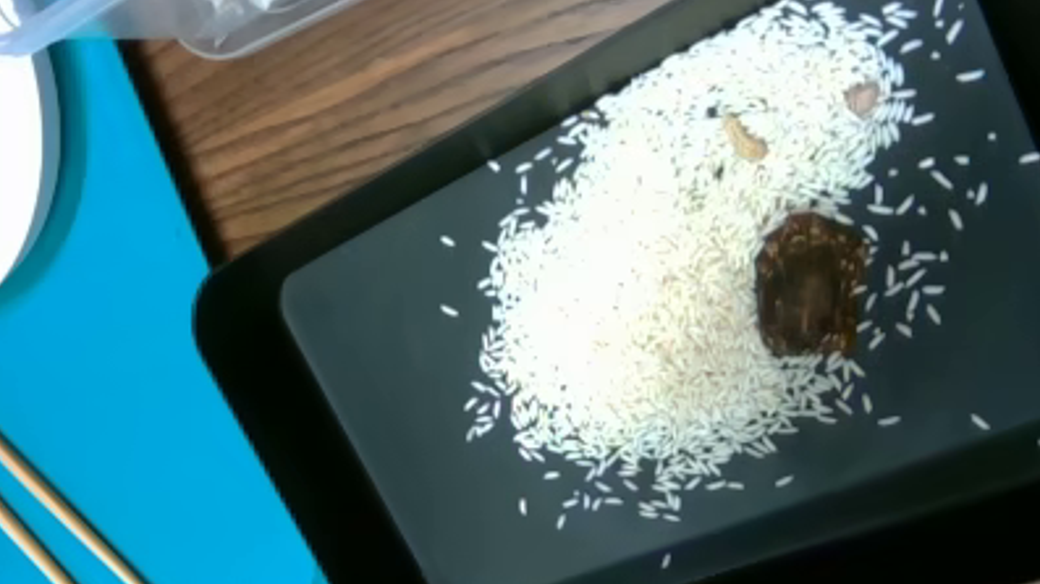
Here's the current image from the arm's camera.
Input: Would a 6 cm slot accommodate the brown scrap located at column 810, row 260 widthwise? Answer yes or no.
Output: yes
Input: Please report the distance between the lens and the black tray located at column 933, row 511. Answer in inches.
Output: 10.8 in
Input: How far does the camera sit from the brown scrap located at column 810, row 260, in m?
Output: 0.256 m
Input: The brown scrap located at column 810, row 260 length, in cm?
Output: 4.4 cm
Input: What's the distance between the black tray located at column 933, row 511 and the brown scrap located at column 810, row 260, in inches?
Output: 3.7 in
